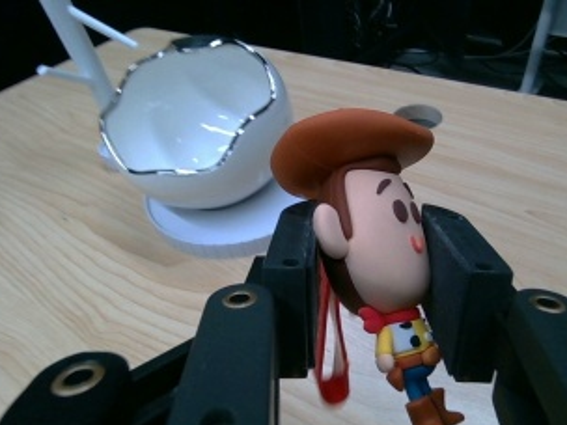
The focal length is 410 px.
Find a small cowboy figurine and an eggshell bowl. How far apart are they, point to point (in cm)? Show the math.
Small cowboy figurine: at (342, 155), depth ≈ 10.1 cm
Eggshell bowl: at (196, 120), depth ≈ 35.4 cm
Offset across the image ≈ 14.4 cm
Depth offset = 35.4 - 10.1 = 25.3 cm
Distance = √(offset across the image² + depth offset²) = √(14.4² + 25.3²) = 29.1 cm
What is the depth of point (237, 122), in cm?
35.2
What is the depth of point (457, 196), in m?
0.322
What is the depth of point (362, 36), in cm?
171.0
